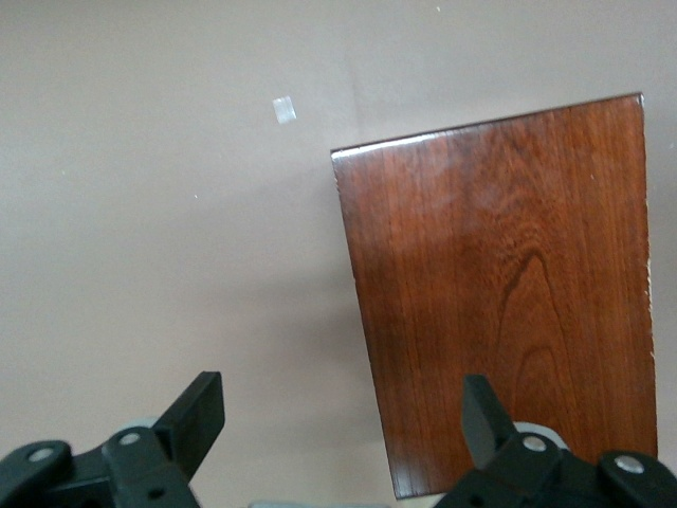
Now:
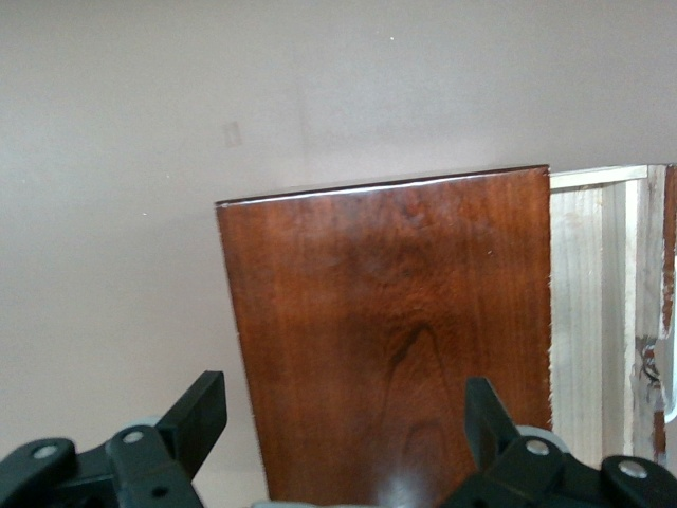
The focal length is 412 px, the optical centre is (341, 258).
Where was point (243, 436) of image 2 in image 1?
[306, 414]
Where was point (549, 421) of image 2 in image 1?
[650, 332]
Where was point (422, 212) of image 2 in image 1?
[531, 144]
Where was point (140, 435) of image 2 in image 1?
on the gripper
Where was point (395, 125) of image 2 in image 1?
[444, 91]
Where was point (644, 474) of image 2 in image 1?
on the gripper
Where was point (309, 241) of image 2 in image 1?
[425, 181]
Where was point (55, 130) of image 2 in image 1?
[97, 116]
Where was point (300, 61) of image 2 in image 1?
[351, 34]
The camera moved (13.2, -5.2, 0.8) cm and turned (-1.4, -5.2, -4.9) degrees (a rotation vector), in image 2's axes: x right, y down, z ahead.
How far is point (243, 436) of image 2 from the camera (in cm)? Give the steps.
Match in image 1: (306, 414)
Lens distortion: small
Corrected for the turn = (306, 414) rotated by (1.4, 5.2, 4.9) degrees = (331, 400)
Disparity in x = 331 − 243 = 88 px
Pixels from centre = 331 − 341 = -10 px
Depth = (focal length × move right − pixels from centre × move ahead) ÷ disparity = (412 × 13.2 − (-10) × 0.8) ÷ 88 = (5438.4 − (-8)) ÷ 88 = 5446.4 ÷ 88 = 61.9 cm
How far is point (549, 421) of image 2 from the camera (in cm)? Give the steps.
Match in image 1: (650, 332)
Lens distortion: small
Corrected for the turn = (650, 332) rotated by (1.4, 5.2, 4.9) degrees = (703, 357)
Disparity in x = 703 − 549 = 154 px
Pixels from centre = 703 − 341 = 362 px
Depth = (focal length × move right − pixels from centre × move ahead) ÷ disparity = (412 × 13.2 − 362 × 0.8) ÷ 154 = (5438.4 − 289.6) ÷ 154 = 5148.8 ÷ 154 = 33.4 cm
